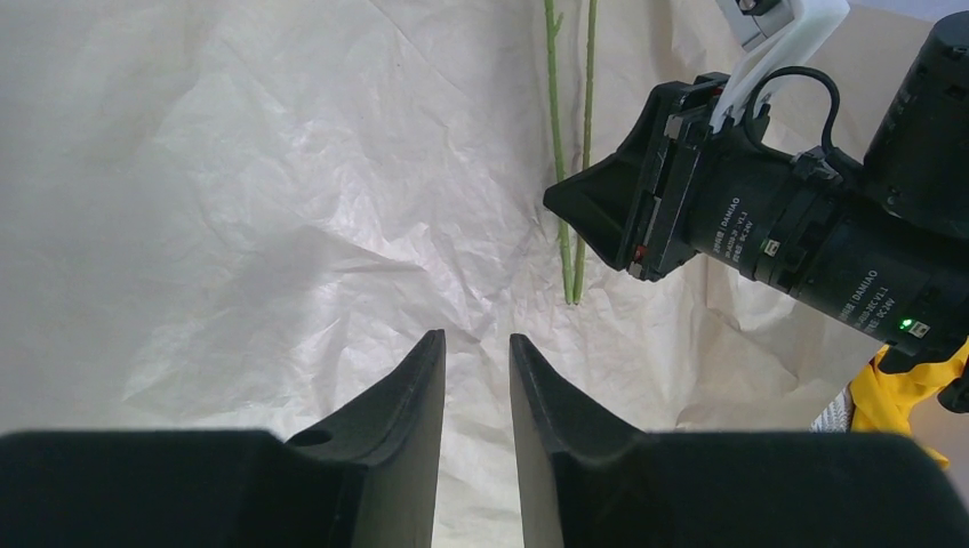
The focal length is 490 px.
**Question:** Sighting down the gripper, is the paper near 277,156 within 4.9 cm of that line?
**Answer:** No

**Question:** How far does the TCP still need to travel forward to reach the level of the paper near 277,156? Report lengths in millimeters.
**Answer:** 110

